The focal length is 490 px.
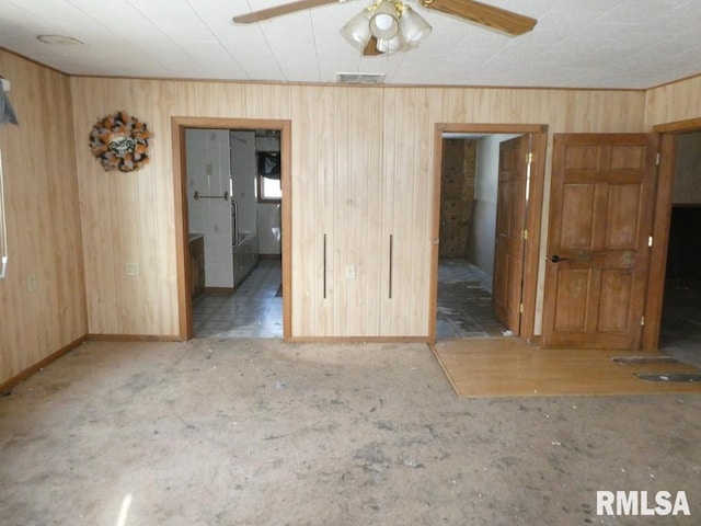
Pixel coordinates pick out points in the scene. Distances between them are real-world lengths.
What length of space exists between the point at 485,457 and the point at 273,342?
2.44m

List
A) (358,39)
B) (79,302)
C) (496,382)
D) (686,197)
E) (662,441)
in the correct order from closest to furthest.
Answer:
(358,39)
(662,441)
(496,382)
(79,302)
(686,197)

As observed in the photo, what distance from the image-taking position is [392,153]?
14.6ft

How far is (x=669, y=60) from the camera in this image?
136 inches

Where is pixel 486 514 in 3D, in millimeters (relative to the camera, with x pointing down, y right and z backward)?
(1168, 634, -2262)

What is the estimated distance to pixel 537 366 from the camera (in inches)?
161

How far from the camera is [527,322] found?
4.68 m

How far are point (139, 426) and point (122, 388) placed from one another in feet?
2.19

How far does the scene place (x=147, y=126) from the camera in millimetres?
4332

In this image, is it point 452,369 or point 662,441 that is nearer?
point 662,441

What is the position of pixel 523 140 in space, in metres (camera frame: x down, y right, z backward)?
(-1.17, 1.66, -4.68)

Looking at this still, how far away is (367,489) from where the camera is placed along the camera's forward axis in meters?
2.43

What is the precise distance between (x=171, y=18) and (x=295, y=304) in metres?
2.62

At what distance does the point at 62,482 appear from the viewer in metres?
2.45

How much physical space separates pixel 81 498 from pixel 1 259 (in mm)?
1943

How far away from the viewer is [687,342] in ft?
15.6

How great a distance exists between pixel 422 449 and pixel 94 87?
4.01 meters

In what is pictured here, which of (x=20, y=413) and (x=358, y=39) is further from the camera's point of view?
(x=20, y=413)

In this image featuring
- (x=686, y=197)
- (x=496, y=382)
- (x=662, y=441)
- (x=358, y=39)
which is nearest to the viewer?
(x=358, y=39)

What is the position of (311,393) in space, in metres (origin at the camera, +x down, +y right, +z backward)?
(0.95, -0.28, -3.54)

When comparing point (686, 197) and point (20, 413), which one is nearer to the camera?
point (20, 413)

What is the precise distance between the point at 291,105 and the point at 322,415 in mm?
2706

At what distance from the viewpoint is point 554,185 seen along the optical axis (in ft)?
14.3
